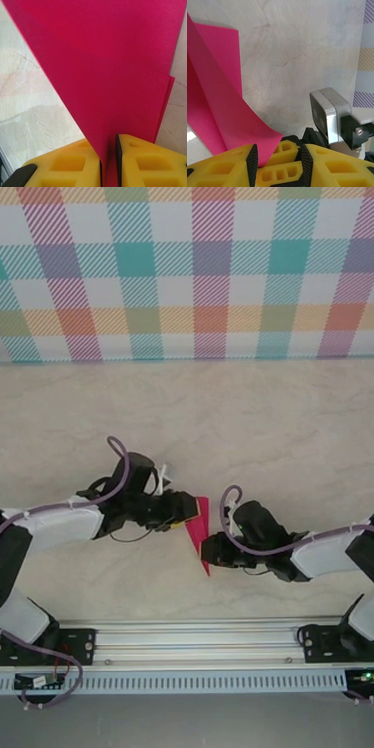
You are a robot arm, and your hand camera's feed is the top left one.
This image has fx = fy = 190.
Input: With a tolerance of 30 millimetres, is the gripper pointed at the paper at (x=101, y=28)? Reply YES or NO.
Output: NO
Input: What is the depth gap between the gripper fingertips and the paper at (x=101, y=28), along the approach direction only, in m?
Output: 0.009 metres
